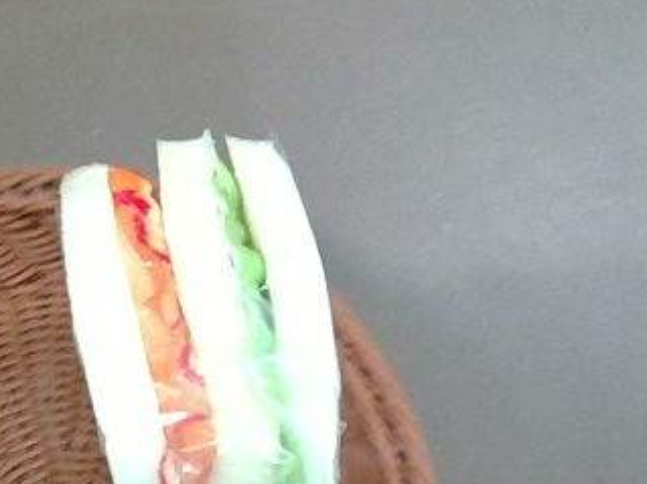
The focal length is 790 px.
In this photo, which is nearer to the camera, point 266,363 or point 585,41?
point 266,363

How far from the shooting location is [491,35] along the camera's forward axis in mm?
356

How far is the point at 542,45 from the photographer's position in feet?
1.167

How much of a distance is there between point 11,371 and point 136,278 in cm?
19.8

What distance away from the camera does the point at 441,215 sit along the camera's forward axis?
347 millimetres

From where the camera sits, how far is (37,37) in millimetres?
357

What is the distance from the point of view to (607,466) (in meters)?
0.334

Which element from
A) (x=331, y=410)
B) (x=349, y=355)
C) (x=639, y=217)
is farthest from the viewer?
(x=639, y=217)

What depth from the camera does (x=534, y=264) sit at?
13.56 inches

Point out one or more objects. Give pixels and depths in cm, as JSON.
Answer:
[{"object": "sandwich", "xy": [205, 432], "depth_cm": 13.5}]

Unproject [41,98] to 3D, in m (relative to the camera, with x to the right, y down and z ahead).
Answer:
(-0.125, -0.063, 0.353)

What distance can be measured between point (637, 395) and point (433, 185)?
0.127m

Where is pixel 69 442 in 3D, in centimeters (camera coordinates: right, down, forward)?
(-10.6, 8.4, 32.0)

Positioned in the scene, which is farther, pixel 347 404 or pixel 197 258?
pixel 347 404

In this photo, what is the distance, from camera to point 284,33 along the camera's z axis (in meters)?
0.357

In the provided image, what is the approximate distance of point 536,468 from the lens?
334 millimetres

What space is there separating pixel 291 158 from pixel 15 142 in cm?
12.3
